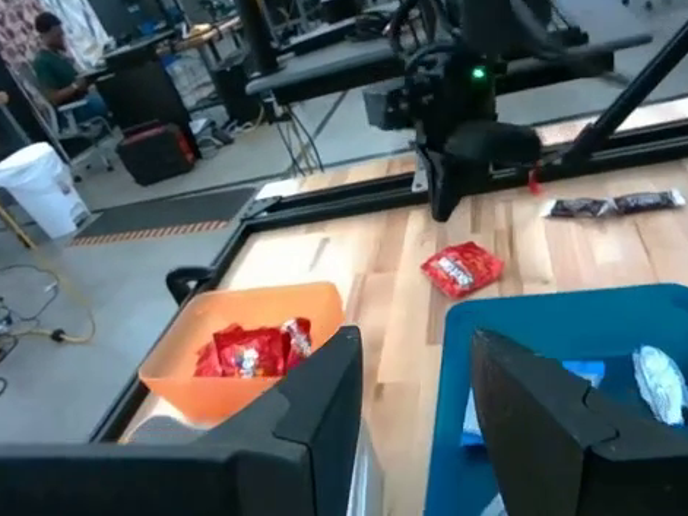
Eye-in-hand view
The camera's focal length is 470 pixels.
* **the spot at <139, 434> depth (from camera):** 0.38 meters
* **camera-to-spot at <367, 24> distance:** 1.07 meters
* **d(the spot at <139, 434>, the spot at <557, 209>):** 0.50 meters
